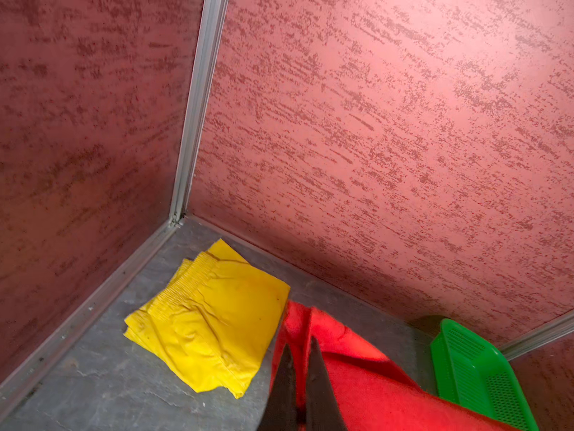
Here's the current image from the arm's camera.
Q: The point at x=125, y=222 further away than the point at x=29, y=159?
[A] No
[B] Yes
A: [B]
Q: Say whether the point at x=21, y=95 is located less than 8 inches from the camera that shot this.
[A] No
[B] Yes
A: [A]
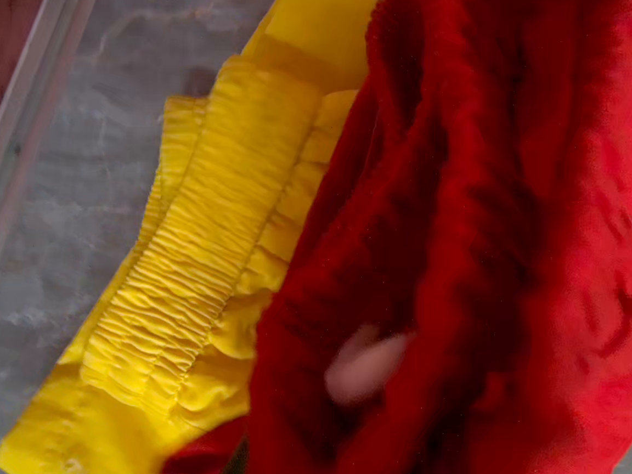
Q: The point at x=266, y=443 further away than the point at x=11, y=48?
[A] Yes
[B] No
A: [B]
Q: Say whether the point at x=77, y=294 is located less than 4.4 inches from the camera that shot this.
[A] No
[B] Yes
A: [A]
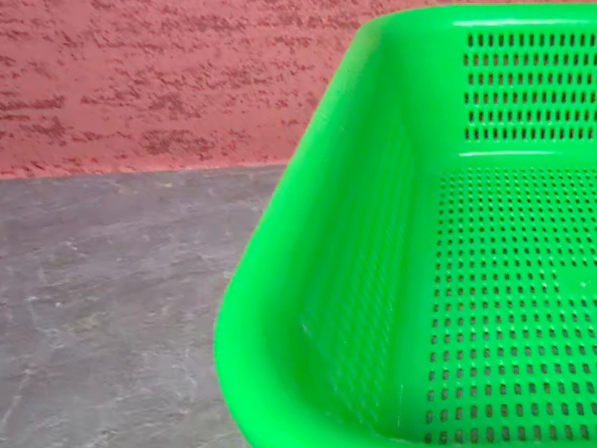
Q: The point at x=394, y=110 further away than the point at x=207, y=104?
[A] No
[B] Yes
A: [A]
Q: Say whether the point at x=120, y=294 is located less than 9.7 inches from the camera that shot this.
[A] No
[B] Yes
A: [A]
